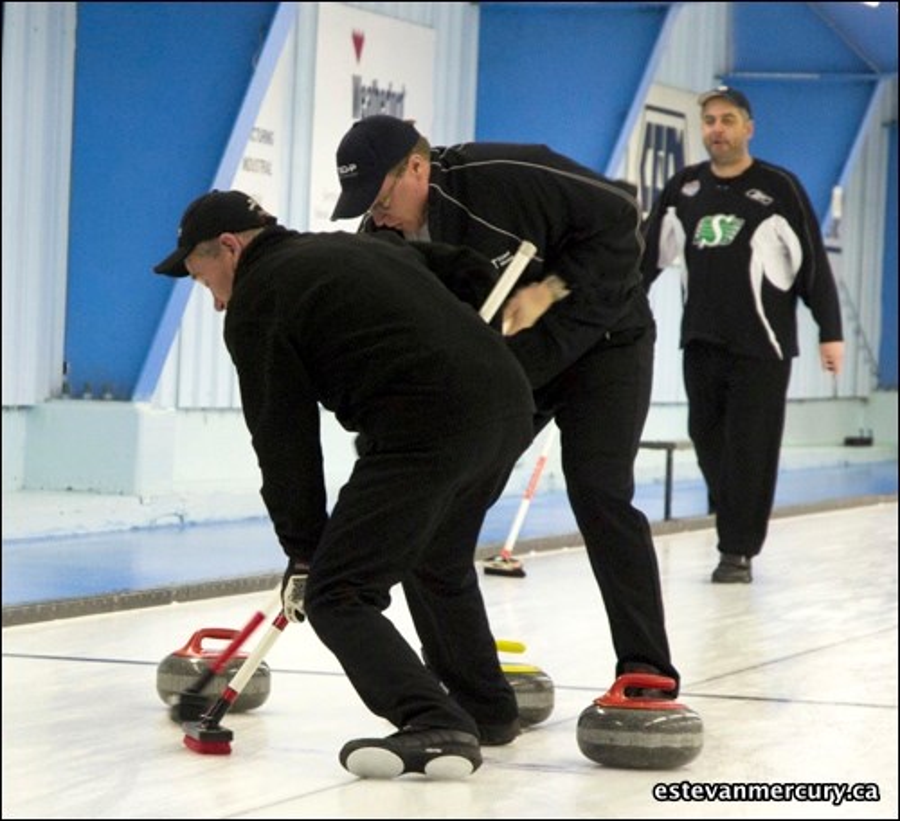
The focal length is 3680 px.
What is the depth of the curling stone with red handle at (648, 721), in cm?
829.0
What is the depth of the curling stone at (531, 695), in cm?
922.8
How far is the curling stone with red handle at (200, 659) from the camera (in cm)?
943.4
